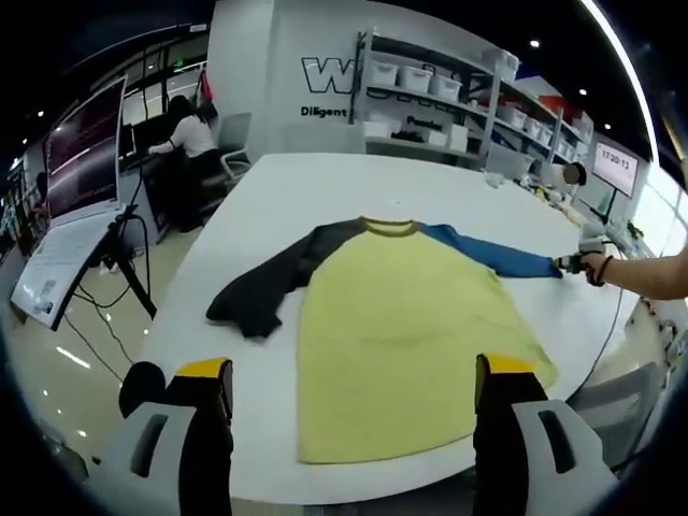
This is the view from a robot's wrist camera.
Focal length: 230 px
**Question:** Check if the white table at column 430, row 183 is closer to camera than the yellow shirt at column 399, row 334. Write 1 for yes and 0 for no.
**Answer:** 0

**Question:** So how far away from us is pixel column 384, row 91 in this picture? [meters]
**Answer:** Around 2.169 m.

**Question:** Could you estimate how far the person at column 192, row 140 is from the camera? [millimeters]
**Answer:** Depth: 1347 mm.

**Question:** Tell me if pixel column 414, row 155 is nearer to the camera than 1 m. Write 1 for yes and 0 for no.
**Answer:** 0

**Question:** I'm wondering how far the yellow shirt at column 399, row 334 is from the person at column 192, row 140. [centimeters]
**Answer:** 200.7 cm or so.

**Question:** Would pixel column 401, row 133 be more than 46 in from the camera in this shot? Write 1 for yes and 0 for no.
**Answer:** 1

